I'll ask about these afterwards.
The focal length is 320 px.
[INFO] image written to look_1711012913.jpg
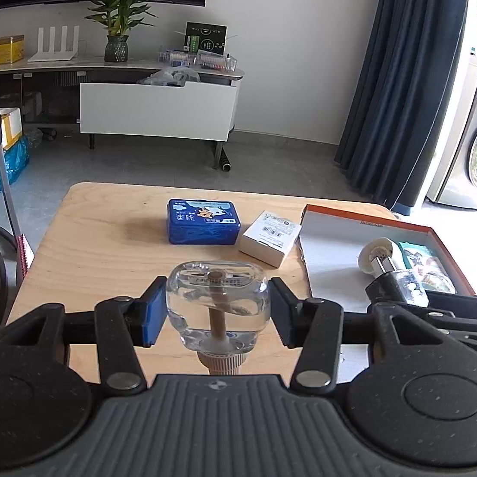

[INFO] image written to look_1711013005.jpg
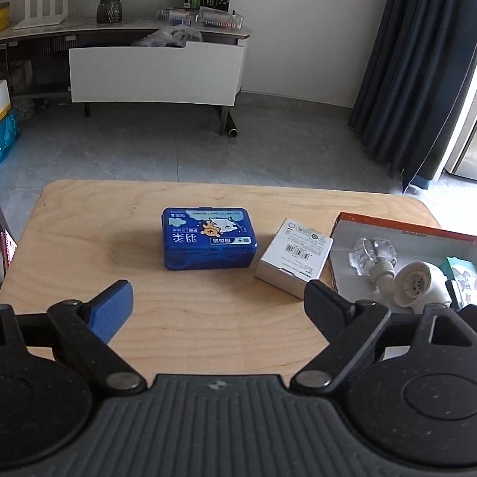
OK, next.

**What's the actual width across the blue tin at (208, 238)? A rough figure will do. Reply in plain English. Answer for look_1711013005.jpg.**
9 centimeters

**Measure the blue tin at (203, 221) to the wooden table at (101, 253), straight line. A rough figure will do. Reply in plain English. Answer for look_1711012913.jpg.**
Around 13 centimeters.

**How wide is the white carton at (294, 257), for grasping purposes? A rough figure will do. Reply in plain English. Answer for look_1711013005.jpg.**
That'd be about 6 centimeters.

